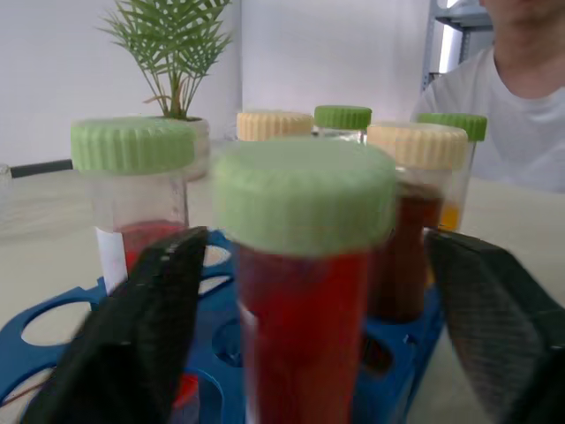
[request] Please identify which of the surface at <467, 81> and the surface at <29, 319> is nearest the camera.
[reply] The surface at <29, 319>
[request] Tell me which of the surface at <179, 208> and the surface at <149, 314> sits nearer to the lens.
[reply] The surface at <149, 314>
[request] What's the z-distance of the surface at <174, 258> from the camera?
[reply] 7.7 centimeters
[request] Less than 6 centimeters between the lens and the surface at <149, 190>? Reply YES or NO.
[reply] NO
[request] Range to the surface at <446, 311>?
[reply] 8.7 centimeters
